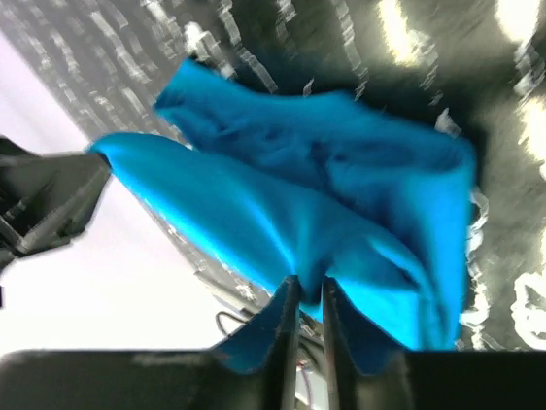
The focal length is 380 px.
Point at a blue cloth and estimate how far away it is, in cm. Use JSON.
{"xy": [353, 193], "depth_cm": 19.3}
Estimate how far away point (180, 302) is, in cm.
87.9
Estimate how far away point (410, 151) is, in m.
0.17
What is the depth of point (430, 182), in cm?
16.6
